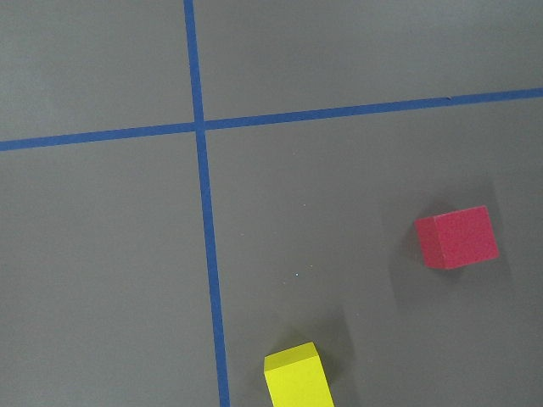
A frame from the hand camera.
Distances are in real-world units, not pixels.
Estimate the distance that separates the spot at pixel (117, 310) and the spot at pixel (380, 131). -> Approx. 329 mm.
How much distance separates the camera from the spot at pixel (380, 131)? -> Approx. 419 mm.
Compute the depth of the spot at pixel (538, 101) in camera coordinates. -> Approx. 425 mm.
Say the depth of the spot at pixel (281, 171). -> Approx. 413 mm.
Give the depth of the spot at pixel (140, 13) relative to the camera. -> Approx. 426 mm.
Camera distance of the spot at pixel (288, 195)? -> Approx. 411 mm.
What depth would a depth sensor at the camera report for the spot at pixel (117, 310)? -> Approx. 396 mm.
